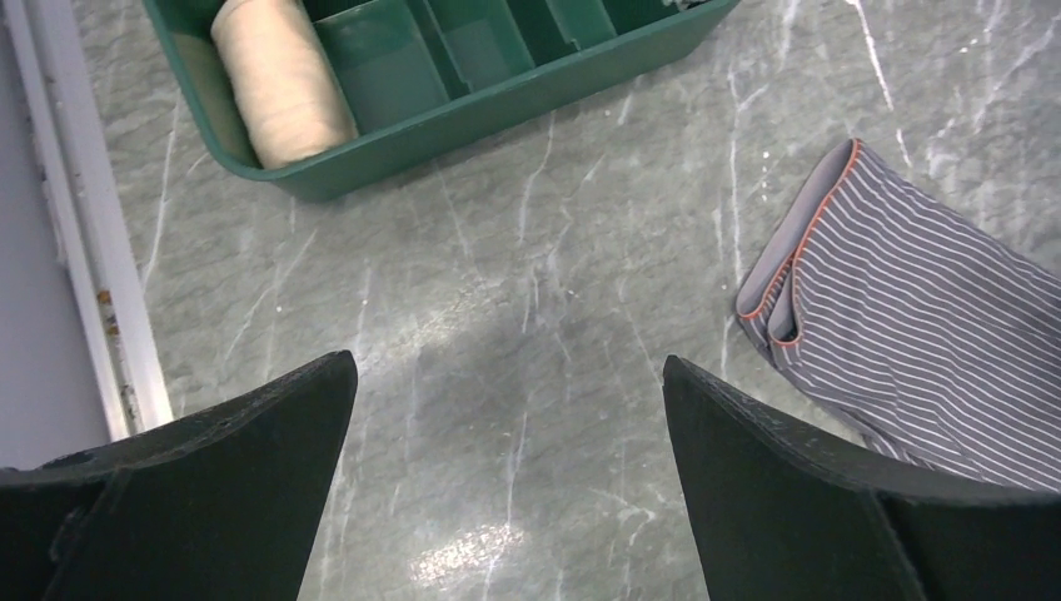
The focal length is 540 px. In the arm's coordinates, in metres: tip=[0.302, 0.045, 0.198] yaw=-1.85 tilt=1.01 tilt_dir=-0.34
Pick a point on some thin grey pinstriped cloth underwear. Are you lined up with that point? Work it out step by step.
Thin grey pinstriped cloth underwear: pixel (900, 313)
Where the gripper would land if lowered vertically: (492, 367)
Error right in the picture ≈ 0.276 m
Error up in the picture ≈ 0.039 m
Picture right, in the arm's axes = (cos(yaw), sin(yaw)) = (cos(-1.85), sin(-1.85)) = (-0.276, -0.961)
Picture up, in the arm's axes = (-sin(yaw), cos(yaw)) = (0.961, -0.276)
Move = error right × picture right + error up × picture up = 0.276 × (-0.276, -0.961) + 0.039 × (0.961, -0.276) = (-0.039, -0.276) m
New position = tip + move = (0.302, 0.045) + (-0.039, -0.276) = (0.263, -0.231) m
Distance to move = √((-0.039)² + (-0.276)²) = 0.279 m
Lined up (within 0.02 m)? 0.279 ≥ 0.02, so no
